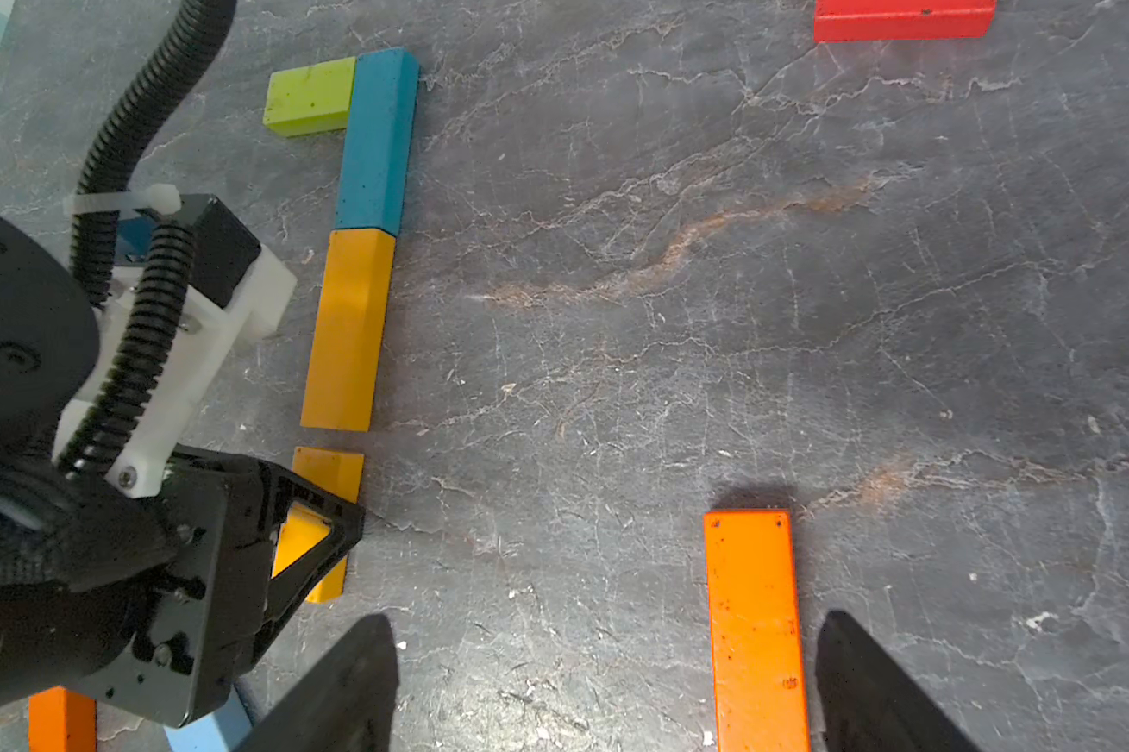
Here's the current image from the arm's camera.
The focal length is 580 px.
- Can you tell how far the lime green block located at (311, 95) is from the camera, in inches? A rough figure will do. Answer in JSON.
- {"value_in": 12}
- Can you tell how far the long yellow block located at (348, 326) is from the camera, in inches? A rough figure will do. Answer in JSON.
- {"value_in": 11}
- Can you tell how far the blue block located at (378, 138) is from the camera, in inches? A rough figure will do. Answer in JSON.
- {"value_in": 11}
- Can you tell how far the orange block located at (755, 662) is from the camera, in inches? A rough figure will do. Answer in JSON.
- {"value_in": 8}
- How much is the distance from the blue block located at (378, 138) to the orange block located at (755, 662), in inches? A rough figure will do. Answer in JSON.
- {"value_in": 11}
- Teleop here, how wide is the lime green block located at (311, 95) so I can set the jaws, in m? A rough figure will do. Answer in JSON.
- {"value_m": 0.03}
